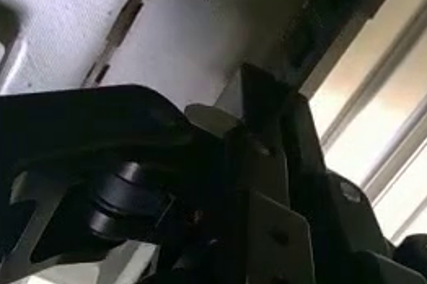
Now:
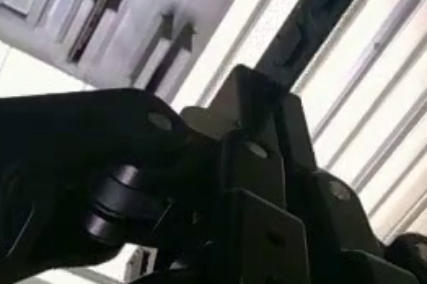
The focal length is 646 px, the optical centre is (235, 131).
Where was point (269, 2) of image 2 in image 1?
hidden
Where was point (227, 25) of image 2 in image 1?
hidden
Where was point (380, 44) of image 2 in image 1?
out of view
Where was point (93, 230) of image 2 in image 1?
on the gripper
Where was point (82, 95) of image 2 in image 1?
on the gripper
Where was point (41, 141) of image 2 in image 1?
on the gripper
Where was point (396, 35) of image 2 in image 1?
out of view
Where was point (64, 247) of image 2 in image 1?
on the gripper
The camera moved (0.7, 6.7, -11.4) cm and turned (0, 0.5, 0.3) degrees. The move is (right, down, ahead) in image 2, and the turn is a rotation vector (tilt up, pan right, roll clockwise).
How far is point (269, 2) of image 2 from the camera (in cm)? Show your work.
In image 1: hidden, so can't triangulate
Depth by eye ≈ 29.9 cm
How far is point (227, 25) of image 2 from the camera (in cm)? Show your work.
In image 1: hidden, so can't triangulate
Depth by eye ≈ 30.2 cm
